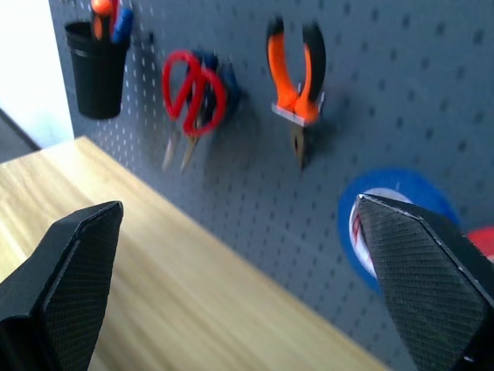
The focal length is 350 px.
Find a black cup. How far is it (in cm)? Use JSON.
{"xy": [98, 61], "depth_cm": 44.3}
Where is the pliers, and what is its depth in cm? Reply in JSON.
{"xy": [300, 108], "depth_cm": 29.7}
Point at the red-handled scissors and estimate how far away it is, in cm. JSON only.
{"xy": [201, 79], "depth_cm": 36.0}
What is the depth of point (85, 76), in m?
0.46
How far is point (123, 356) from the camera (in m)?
0.40
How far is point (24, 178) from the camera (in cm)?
65.0
